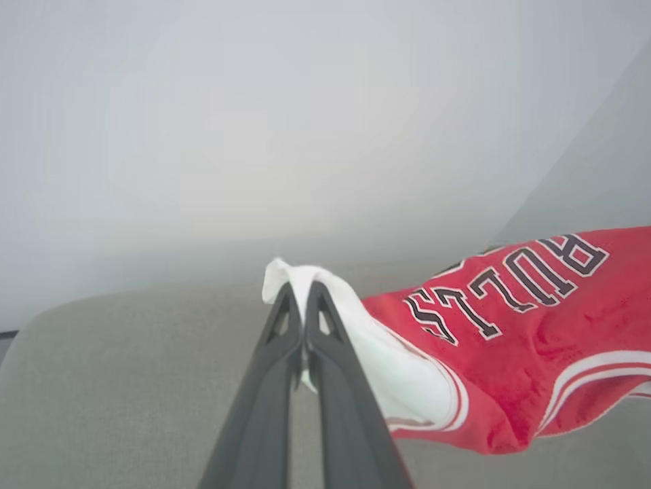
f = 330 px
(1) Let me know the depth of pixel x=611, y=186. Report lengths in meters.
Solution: Looks like 0.721 m.
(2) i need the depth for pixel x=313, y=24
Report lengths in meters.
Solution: 0.372 m or so.
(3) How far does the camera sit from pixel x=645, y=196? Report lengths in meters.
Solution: It's roughly 0.773 m from the lens.
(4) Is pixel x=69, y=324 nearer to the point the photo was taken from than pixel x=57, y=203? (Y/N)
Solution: Y
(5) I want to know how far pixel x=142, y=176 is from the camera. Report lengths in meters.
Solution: 0.498 m.
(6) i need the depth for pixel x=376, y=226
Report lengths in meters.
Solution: 0.695 m or so.
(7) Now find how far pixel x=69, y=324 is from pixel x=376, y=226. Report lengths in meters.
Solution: Best guess: 0.541 m.
